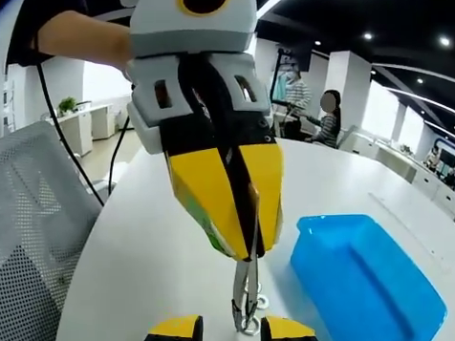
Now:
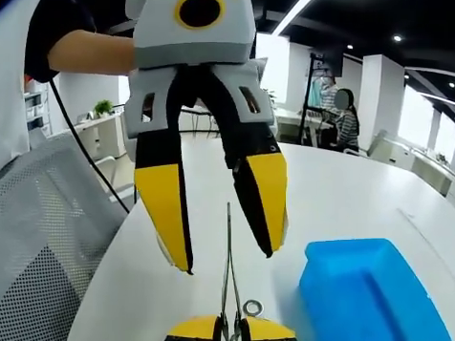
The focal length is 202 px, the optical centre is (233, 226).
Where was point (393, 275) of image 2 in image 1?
[376, 247]
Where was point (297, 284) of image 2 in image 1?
[289, 259]
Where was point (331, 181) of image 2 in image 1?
[302, 168]
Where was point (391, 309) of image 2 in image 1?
[378, 278]
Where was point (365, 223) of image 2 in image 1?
[340, 205]
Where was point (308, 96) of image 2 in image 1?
[273, 90]
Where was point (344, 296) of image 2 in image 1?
[334, 269]
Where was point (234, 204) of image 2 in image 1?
hidden
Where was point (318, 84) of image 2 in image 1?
[284, 78]
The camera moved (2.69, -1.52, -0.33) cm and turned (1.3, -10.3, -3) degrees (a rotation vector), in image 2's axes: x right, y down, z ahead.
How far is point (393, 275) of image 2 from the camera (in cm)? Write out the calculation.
In image 1: (376, 247)
Lens distortion: too large to triangulate
Estimated depth ≈ 17.1 cm
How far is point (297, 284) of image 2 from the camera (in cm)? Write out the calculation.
In image 1: (289, 259)
Lens distortion: too large to triangulate
Estimated depth ≈ 20.3 cm
